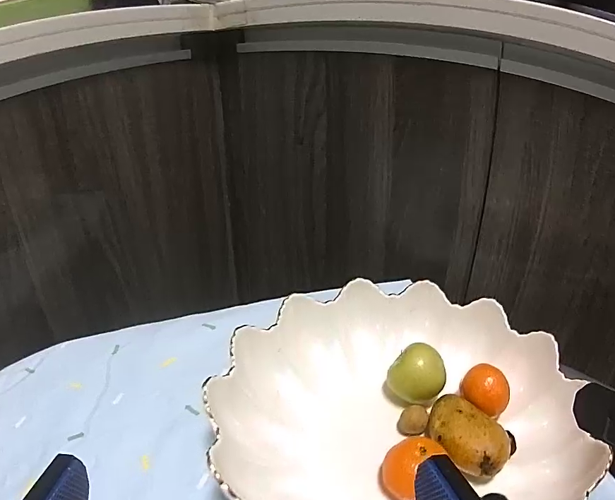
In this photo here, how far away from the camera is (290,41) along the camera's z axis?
1.669ft

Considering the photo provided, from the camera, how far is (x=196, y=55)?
0.552 m

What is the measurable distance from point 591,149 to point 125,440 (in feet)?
1.654

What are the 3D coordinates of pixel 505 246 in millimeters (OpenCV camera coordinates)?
(224, -13, 455)

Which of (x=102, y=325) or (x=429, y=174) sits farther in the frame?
(x=102, y=325)

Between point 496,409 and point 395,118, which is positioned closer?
point 496,409

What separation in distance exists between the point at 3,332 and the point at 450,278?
1.759ft

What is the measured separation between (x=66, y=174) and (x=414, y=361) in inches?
16.33

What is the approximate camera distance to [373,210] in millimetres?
542

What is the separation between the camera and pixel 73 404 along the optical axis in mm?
324

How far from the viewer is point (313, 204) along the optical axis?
1.951 ft

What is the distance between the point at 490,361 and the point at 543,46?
1.001ft

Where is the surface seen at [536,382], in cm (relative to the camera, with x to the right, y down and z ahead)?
(19.2, 9.8, 31.1)

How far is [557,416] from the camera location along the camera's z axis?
27.9 centimetres

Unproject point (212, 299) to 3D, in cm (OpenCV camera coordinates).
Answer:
(-15.9, 8.1, 71.5)

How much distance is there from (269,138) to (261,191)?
3.35 inches

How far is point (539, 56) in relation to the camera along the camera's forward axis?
1.172 feet

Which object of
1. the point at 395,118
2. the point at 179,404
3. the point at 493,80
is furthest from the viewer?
the point at 395,118

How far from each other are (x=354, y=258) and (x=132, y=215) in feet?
0.989

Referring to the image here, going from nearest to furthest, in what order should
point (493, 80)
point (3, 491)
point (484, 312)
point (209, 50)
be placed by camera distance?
point (3, 491) < point (484, 312) < point (493, 80) < point (209, 50)

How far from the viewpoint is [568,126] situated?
36.7cm

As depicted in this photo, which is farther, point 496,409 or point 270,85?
point 270,85

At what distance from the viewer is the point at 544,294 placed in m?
0.444
